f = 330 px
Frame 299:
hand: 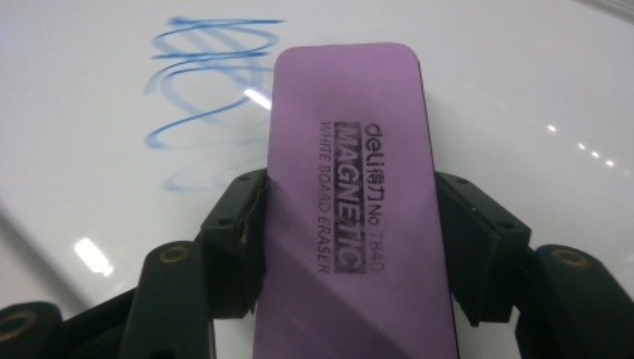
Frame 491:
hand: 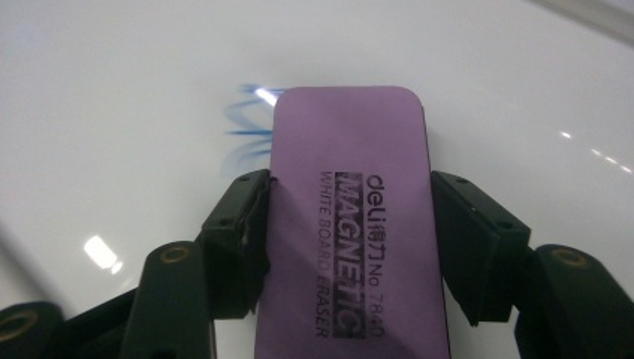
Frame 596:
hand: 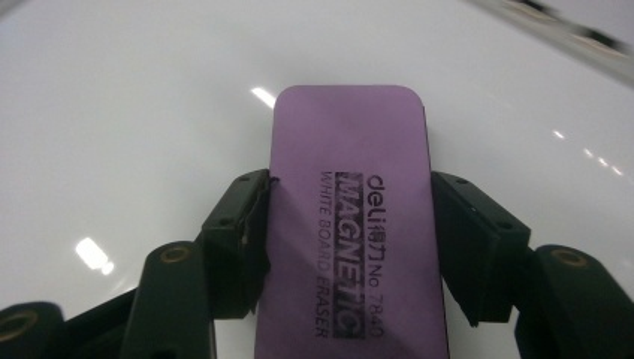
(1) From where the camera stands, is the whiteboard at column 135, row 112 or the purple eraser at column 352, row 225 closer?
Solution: the purple eraser
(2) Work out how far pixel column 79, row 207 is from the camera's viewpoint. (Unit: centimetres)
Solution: 12.9 cm
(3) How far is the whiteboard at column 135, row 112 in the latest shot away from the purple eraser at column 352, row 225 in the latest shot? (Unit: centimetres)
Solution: 11.4 cm
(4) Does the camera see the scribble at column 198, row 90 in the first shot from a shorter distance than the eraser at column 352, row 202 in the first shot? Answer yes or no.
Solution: no
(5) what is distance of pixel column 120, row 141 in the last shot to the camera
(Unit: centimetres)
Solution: 13.8 cm
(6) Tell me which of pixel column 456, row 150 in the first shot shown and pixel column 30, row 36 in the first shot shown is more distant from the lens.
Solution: pixel column 30, row 36 in the first shot shown
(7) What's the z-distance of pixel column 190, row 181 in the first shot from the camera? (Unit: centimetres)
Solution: 13.0 cm
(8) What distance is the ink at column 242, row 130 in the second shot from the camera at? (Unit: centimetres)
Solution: 14.0 cm
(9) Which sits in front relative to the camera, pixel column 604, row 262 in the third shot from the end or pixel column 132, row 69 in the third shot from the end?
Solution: pixel column 604, row 262 in the third shot from the end
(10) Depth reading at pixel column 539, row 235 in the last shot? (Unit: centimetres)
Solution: 12.1 cm
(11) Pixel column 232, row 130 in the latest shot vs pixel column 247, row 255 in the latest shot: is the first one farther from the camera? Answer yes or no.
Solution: yes
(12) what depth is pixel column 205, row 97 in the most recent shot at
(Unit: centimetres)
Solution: 14.4 cm
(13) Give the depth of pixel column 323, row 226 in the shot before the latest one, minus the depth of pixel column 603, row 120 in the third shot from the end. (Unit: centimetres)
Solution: -4.7 cm
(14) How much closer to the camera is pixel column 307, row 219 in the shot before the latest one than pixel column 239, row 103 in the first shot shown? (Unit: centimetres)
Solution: 5.6 cm
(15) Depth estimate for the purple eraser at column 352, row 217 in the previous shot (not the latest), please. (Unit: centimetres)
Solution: 8.6 cm
